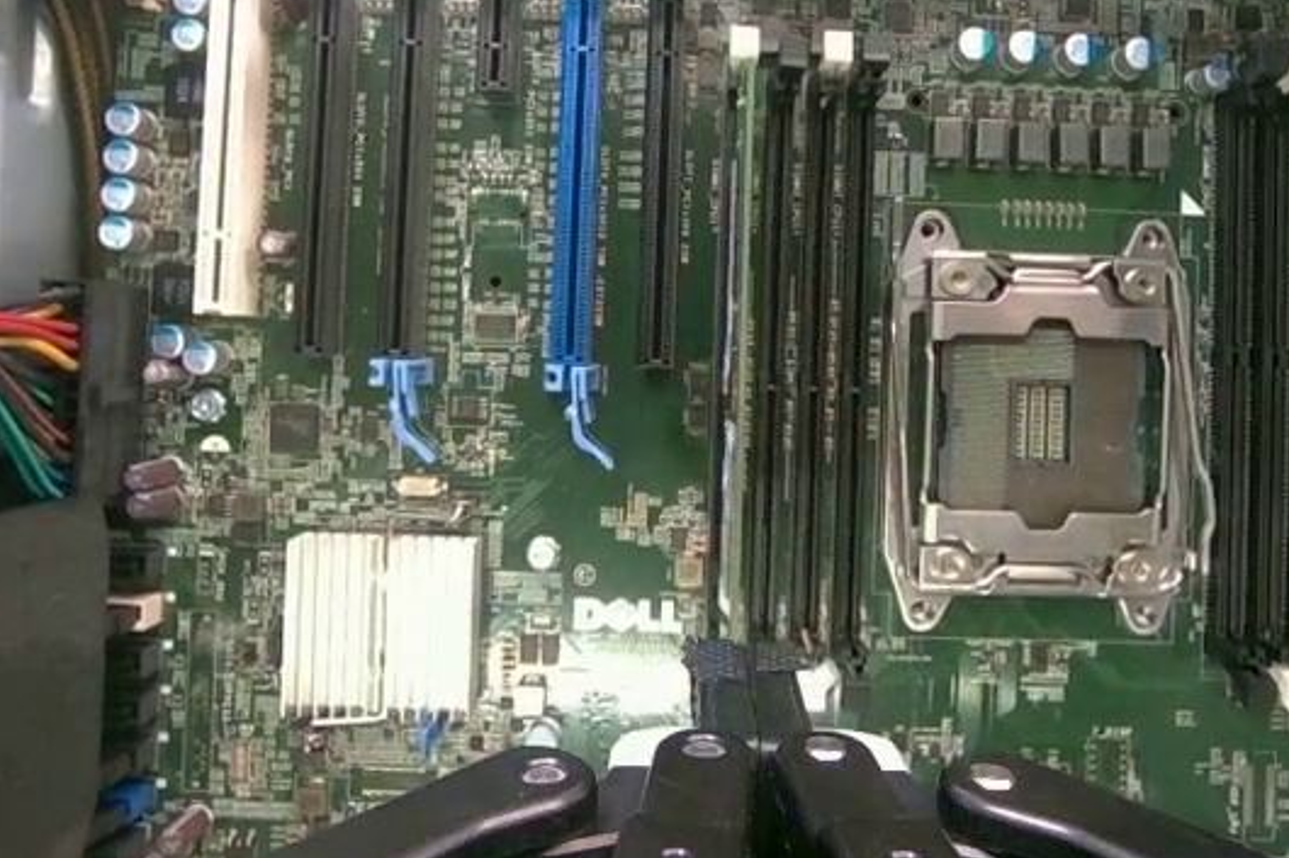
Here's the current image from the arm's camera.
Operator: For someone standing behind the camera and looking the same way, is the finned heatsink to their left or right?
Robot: Left.
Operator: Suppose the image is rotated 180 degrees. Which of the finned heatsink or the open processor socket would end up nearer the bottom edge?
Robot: The open processor socket.
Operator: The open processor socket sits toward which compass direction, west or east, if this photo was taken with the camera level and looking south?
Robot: West.
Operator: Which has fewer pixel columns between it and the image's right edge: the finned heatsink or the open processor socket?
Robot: The open processor socket.
